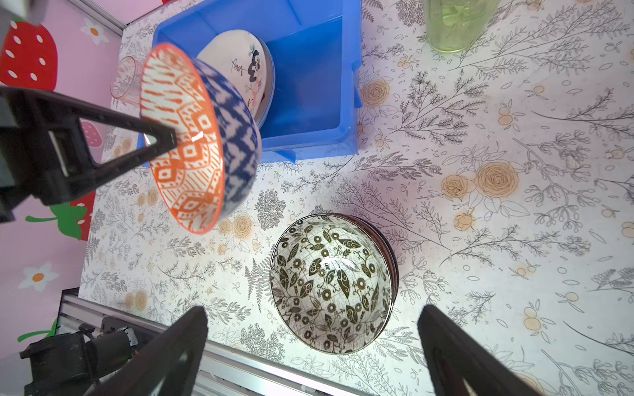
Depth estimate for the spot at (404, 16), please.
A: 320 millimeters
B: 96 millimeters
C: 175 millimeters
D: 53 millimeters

A

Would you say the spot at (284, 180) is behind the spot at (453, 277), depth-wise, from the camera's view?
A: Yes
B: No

A

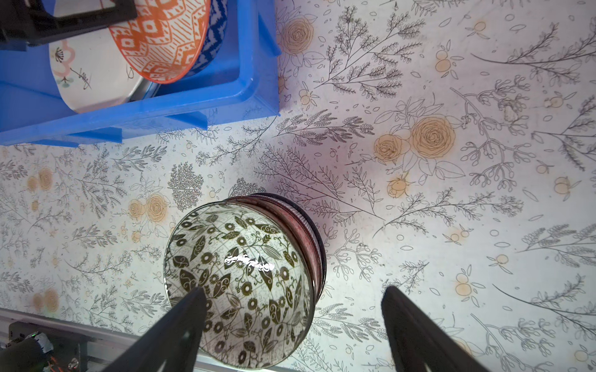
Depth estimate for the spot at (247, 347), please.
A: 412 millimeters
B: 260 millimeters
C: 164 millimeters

C

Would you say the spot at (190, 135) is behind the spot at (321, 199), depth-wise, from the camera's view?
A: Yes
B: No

A

